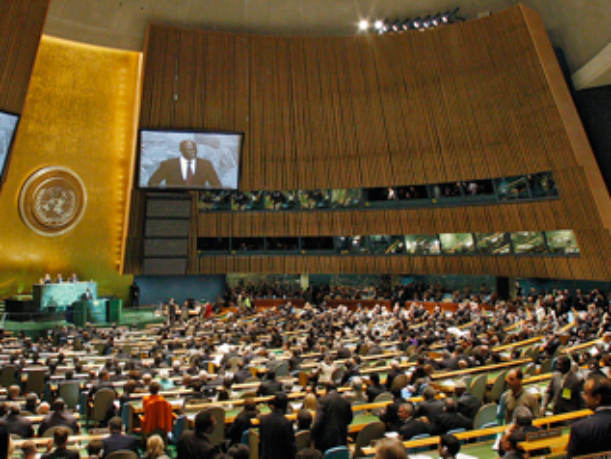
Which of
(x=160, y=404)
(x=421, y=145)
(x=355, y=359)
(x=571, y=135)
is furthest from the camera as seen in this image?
(x=421, y=145)

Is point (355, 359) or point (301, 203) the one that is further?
point (301, 203)

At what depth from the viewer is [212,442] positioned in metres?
6.51

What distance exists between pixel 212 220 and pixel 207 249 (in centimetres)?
130

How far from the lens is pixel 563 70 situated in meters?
23.2

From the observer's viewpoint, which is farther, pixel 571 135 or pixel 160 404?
pixel 571 135

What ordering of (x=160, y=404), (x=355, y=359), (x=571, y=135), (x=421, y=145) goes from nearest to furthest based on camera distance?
1. (x=160, y=404)
2. (x=355, y=359)
3. (x=571, y=135)
4. (x=421, y=145)

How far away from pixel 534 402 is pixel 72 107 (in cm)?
2231

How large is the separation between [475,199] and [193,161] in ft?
36.9

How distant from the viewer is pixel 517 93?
2297 cm

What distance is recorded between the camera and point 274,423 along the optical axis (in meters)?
5.34

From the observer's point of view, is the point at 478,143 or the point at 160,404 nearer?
the point at 160,404

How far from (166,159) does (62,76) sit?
210 inches

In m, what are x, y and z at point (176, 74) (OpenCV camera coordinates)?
(-5.43, -6.50, 25.68)

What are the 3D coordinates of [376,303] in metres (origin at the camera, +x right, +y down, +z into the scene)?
(2.71, 2.86, 25.38)

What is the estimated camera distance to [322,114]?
89.1ft

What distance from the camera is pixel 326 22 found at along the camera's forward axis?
2719cm

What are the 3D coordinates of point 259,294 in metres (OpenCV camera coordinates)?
(-2.06, 2.73, 27.32)

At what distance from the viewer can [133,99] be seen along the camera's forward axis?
26.0m

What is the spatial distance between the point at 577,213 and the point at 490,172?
3492mm

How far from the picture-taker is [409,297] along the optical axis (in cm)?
2506

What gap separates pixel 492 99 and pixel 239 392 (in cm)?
1809

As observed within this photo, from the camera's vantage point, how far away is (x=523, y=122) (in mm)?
22983
